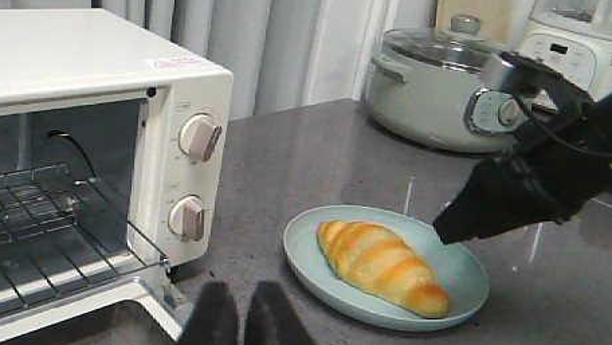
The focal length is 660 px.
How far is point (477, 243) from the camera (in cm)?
74.9
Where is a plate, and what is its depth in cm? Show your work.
Location: (456, 269)
Opposite edges: (284, 237), (485, 299)
Span in pixels = sqrt((485 - 284)**2 + (299 - 237)**2) = 210 px
True span ~ 19.7 cm
Depth = focal length * true span / span in pixels = 660 * 19.7 / 210 = 61.9 cm
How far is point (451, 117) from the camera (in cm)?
94.8
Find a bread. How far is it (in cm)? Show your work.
Location: (365, 253)
Opposite edges: (316, 230), (447, 295)
Span in pixels = sqrt((447 - 316)**2 + (295 - 230)**2) = 146 px
True span ~ 14.3 cm
Depth = focal length * true span / span in pixels = 660 * 14.3 / 146 = 64.6 cm
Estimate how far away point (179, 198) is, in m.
0.536
